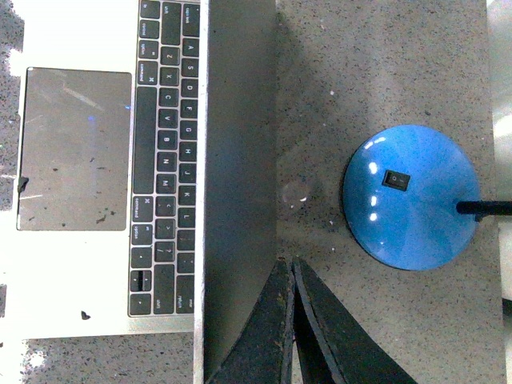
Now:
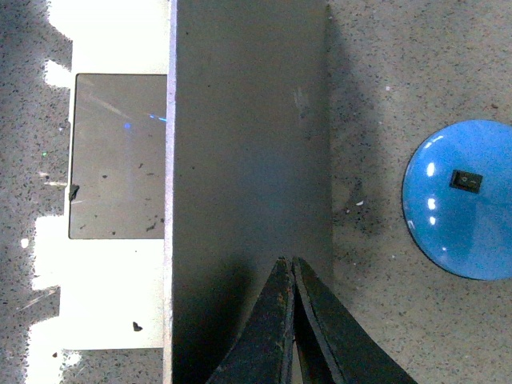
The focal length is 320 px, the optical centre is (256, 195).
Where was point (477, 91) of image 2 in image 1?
[412, 99]
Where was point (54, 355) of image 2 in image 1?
[1, 345]
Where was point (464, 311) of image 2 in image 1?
[395, 299]
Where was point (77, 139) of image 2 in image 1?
[27, 132]
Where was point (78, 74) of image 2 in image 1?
[29, 69]
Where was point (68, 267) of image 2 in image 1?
[16, 258]
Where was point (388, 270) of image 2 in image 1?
[328, 261]
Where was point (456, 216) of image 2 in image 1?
[388, 212]
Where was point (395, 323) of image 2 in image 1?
hidden
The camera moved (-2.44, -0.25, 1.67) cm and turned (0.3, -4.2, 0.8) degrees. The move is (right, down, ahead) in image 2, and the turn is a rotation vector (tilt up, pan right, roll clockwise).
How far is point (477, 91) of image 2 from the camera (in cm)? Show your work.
Match in image 1: (412, 99)
Lens distortion: small
Without the rotation = (412, 99) rotated by (-0.3, 4.2, -0.8) degrees = (440, 95)
Shift in x = 440 - 477 = -37 px
Pixels from centre = 440 - 256 = 184 px
Depth = (focal length * move right - pixels from centre * move ahead) / shift = (320 * (-2.44) - 184 * 1.67) / (-37) = (-780.8 - 307.28) / (-37) = -1088.08 / (-37) = 29.4 cm
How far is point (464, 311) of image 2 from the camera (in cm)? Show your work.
Match in image 1: (395, 299)
Lens distortion: small
Without the rotation = (395, 299) rotated by (-0.3, 4.2, -0.8) degrees = (426, 302)
Shift in x = 426 - 464 = -38 px
Pixels from centre = 426 - 256 = 170 px
Depth = (focal length * move right - pixels from centre * move ahead) / shift = (320 * (-2.44) - 170 * 1.67) / (-38) = (-780.8 - 283.9) / (-38) = -1064.7 / (-38) = 28.0 cm
